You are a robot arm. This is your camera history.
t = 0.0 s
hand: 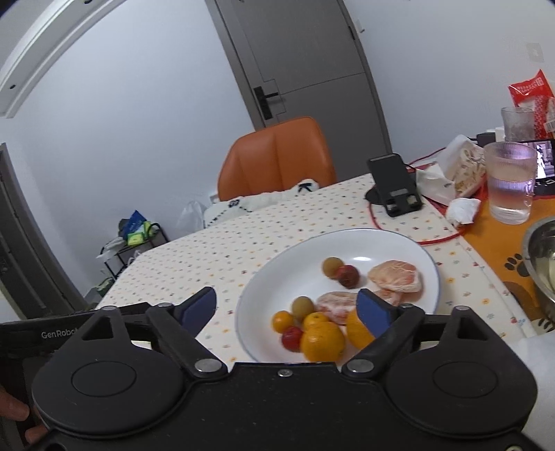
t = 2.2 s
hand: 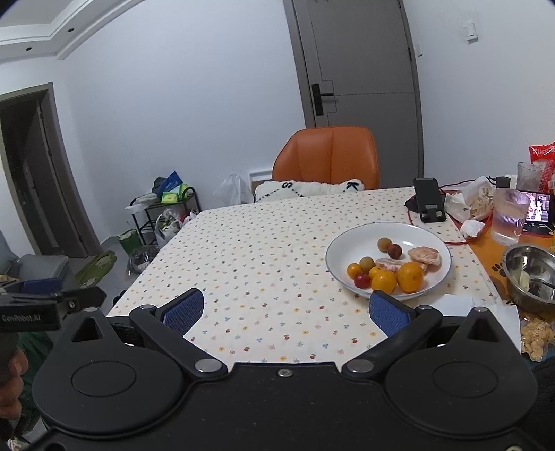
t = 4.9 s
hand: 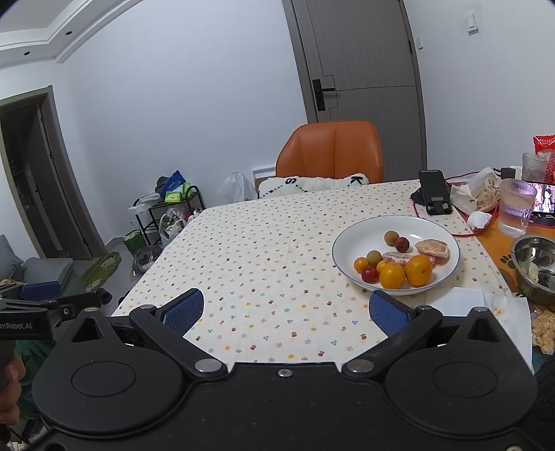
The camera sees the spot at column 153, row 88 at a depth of 174 cm.
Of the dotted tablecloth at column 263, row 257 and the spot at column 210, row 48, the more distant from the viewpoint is the spot at column 210, row 48.
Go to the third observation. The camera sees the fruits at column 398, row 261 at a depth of 37 cm.
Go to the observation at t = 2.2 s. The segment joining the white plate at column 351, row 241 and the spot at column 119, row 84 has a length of 246 cm.
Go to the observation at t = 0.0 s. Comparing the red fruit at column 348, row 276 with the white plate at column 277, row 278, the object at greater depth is the white plate.
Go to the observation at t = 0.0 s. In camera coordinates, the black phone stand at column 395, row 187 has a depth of 40 cm.
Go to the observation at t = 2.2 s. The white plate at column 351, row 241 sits 46 cm from the camera.
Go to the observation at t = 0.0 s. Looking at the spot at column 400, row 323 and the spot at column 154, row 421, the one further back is the spot at column 400, row 323.
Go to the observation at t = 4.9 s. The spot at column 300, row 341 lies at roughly 31 cm from the camera.
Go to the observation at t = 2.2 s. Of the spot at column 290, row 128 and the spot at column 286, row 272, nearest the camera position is the spot at column 286, row 272.
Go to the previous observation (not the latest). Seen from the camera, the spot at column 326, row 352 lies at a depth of 30 cm.
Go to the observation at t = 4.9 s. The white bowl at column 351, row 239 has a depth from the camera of 45 cm.
